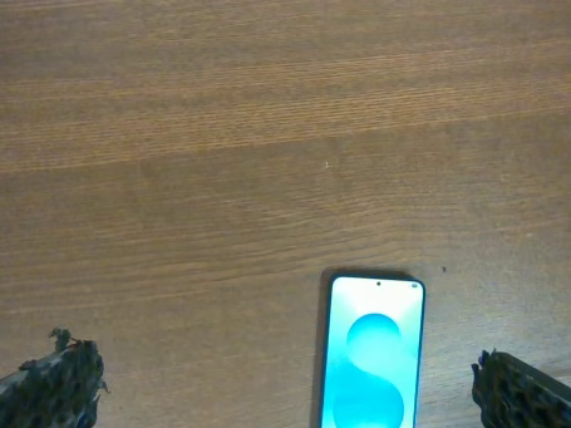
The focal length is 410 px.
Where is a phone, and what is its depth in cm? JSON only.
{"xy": [375, 309], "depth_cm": 31.8}
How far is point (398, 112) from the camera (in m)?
0.334
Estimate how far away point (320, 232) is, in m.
0.324
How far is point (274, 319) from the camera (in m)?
0.318
